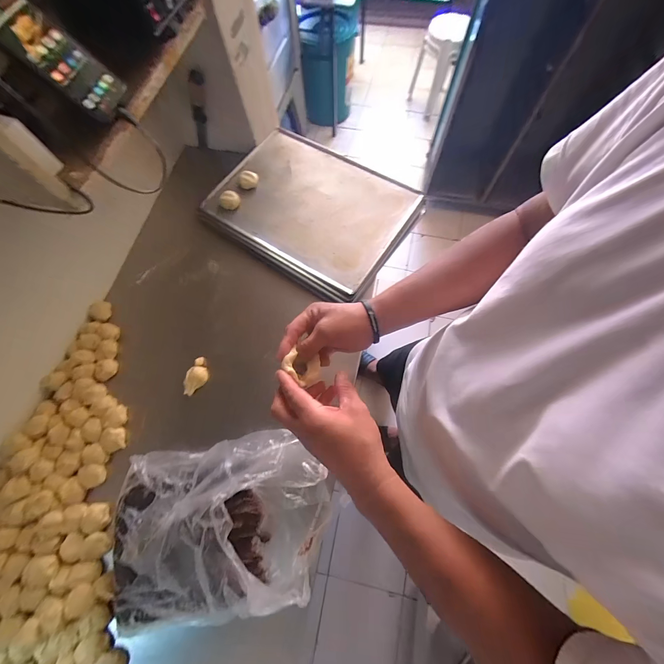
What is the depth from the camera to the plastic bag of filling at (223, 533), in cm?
44.7
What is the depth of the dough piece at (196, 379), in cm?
59.2
